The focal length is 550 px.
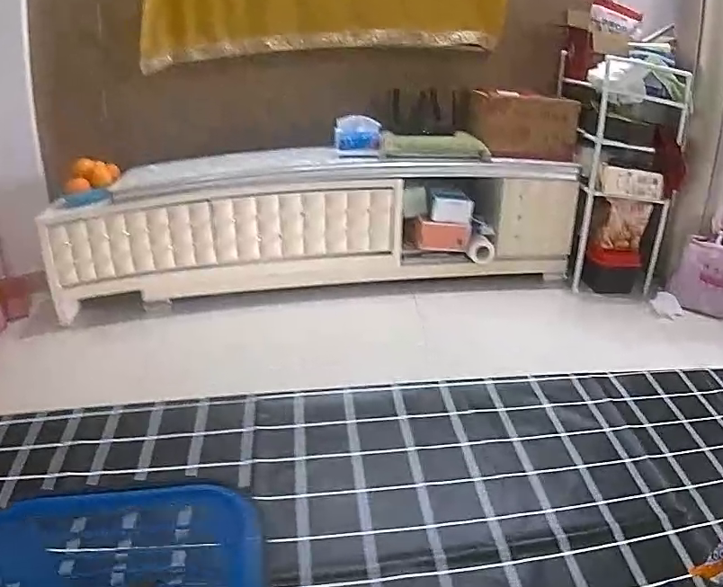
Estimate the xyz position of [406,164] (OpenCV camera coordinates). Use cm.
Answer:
(12.8, -38.9, 161.4)

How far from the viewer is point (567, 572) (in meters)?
0.354

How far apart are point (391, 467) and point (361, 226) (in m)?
1.276

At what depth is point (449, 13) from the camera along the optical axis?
5.491 ft

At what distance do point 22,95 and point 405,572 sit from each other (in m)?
2.047

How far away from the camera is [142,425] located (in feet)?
1.728

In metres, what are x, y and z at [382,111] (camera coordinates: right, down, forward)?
(0.062, -0.638, 1.854)

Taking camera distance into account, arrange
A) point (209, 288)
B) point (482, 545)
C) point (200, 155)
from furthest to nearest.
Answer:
1. point (200, 155)
2. point (209, 288)
3. point (482, 545)

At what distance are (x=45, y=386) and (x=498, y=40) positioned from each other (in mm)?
1780

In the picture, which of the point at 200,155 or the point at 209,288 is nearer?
the point at 209,288

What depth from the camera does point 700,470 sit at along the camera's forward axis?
0.443m

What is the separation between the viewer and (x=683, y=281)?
67.09 inches

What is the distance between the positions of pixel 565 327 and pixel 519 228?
375mm

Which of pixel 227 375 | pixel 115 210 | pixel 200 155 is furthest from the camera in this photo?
pixel 200 155

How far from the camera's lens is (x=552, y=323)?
1.597m

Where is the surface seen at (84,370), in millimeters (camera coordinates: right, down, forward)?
(-790, 182, 1424)

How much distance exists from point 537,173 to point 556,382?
123.5 cm

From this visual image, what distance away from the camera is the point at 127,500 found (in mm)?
272

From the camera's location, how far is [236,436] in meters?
0.508

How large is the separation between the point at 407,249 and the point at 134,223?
0.861 metres

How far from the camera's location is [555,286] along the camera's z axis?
182.7 cm

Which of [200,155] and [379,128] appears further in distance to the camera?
[200,155]

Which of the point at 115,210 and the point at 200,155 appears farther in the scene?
the point at 200,155
